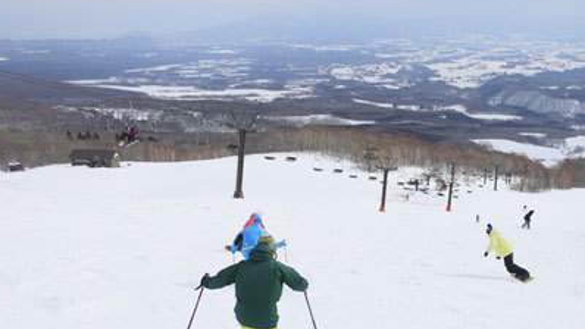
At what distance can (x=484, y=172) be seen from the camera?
80636 mm

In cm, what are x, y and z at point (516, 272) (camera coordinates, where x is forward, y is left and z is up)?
(1115, -477, -232)

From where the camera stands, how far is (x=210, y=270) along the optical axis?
10684 mm

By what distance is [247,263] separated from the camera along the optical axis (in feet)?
17.1

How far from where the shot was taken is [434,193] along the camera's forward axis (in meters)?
54.7

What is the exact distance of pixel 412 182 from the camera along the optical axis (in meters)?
54.5

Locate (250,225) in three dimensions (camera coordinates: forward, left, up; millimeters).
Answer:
(8151, 691, -995)

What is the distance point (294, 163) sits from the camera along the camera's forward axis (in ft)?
170

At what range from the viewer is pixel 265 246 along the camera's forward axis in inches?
204

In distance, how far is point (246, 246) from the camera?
7.88 m

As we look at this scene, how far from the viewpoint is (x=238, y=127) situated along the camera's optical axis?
27.9 m
